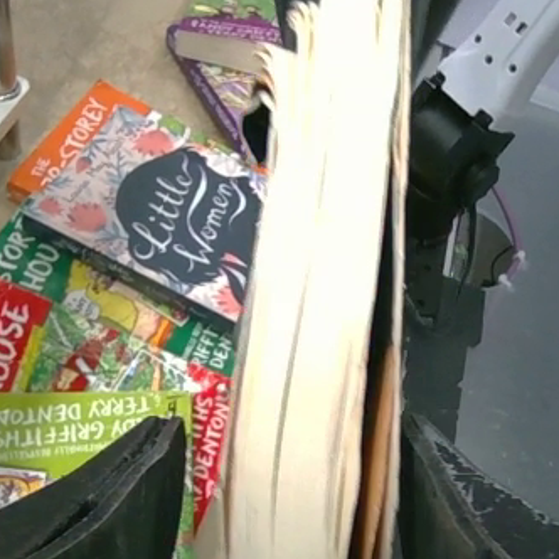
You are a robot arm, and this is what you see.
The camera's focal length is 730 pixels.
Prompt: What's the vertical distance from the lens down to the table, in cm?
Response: 47

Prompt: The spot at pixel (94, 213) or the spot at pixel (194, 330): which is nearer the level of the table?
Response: spot at pixel (194, 330)

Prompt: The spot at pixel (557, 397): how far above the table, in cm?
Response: 0

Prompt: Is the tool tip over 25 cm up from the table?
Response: Yes

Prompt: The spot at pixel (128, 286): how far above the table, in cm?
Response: 3

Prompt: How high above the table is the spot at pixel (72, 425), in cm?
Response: 5

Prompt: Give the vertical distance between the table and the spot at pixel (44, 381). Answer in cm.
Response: 4

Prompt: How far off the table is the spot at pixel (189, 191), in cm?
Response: 5

